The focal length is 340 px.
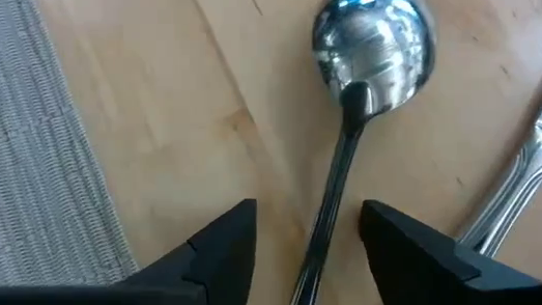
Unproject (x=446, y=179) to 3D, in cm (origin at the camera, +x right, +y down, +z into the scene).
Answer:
(5.7, 0.9, 10.5)

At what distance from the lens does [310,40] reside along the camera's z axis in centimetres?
11.5

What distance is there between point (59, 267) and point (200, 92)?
79 mm

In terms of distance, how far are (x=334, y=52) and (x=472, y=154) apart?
56mm

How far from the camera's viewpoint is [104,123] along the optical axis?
0.128m

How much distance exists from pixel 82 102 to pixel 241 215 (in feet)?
0.268

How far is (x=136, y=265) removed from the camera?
11.7cm

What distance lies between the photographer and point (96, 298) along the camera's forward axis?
0.111ft

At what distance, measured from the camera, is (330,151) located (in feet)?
0.362

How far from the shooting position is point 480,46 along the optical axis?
0.111 meters

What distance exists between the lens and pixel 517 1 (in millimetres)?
113

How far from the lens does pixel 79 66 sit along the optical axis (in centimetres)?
12.8

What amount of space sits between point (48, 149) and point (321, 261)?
0.351ft

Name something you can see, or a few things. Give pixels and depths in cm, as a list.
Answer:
- spoon (373, 36): 9.5 cm
- knife (538, 151): 10.3 cm

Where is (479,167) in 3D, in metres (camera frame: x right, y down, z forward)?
(0.068, 0.005, 0.105)
